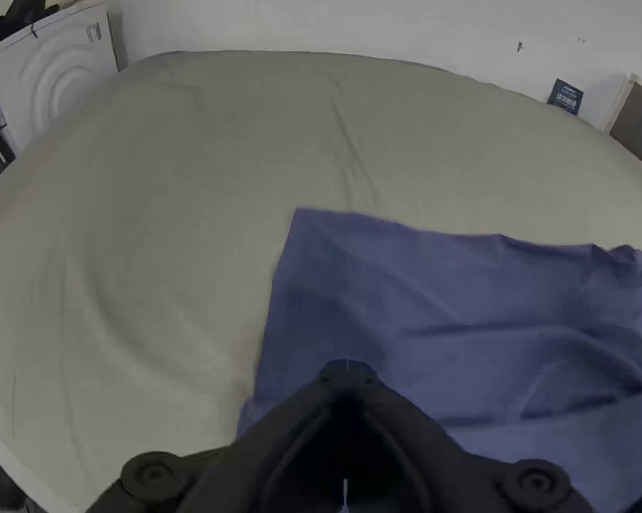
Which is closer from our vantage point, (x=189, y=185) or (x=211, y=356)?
(x=211, y=356)

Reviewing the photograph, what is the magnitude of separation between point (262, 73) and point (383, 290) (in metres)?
0.60

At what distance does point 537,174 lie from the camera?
1.192ft

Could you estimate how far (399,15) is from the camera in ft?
2.19

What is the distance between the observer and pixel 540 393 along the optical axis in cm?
16.4

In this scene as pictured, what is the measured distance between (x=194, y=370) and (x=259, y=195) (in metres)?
0.19

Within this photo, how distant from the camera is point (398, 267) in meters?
0.24

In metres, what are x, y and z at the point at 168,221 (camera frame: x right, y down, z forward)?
(-0.163, -0.035, 0.269)

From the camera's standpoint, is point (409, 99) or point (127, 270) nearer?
point (127, 270)

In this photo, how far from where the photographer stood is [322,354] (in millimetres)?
196

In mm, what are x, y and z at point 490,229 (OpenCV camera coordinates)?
(190, -30, 274)

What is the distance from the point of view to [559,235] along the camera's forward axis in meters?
0.28

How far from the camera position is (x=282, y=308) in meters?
0.22

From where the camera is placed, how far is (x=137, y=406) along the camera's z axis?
0.16m

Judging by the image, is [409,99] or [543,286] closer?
[543,286]

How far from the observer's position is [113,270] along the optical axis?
0.761ft

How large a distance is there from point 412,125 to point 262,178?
0.913ft

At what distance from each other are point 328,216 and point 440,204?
0.13 m

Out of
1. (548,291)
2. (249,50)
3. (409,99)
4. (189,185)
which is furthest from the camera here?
(249,50)

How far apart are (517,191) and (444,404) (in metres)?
0.32

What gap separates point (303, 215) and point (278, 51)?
2.615 feet

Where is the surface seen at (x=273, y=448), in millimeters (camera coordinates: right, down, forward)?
(-13, 48, 59)

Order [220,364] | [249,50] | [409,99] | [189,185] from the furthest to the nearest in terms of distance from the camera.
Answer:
[249,50], [409,99], [189,185], [220,364]
